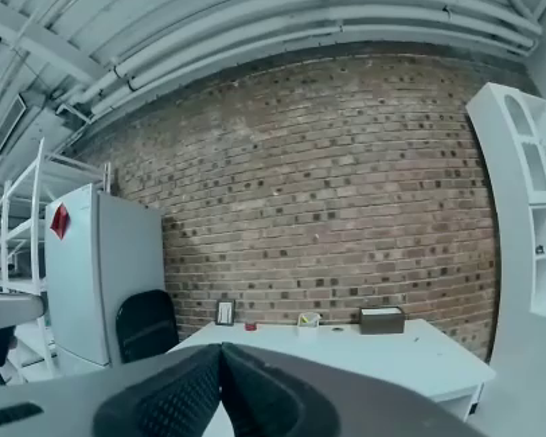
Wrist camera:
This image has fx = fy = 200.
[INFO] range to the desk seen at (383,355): 0.645 m
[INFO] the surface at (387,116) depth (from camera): 1.142 m
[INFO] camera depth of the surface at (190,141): 1.302 m
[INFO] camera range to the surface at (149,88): 1.234 m
